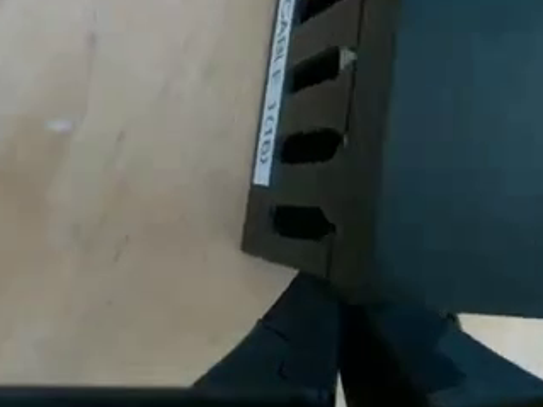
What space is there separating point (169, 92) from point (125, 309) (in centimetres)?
4.7

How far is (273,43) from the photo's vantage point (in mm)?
130

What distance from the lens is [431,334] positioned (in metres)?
0.070

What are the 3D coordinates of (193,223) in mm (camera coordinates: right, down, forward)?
(-17, 4, 122)

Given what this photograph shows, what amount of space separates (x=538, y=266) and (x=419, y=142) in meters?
0.032

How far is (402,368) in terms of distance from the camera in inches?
2.45

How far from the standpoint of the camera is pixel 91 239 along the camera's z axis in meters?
0.111

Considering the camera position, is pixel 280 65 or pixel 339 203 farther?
pixel 280 65

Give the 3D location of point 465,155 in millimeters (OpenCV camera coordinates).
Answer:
(33, -8, 93)

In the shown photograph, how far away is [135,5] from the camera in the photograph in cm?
11.7

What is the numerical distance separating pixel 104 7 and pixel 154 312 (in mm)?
64

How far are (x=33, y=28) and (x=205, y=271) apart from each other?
6.2 cm

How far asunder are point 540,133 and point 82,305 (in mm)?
90

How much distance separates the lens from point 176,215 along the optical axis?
0.395ft

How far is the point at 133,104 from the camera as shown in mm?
117

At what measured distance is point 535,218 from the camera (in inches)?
3.85

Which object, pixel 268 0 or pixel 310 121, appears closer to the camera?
pixel 310 121

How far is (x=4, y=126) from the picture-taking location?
0.346 ft

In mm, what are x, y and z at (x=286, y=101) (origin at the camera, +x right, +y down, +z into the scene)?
(3, -22, 119)

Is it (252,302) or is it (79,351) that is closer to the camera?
(79,351)

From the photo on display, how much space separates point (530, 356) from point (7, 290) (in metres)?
0.147
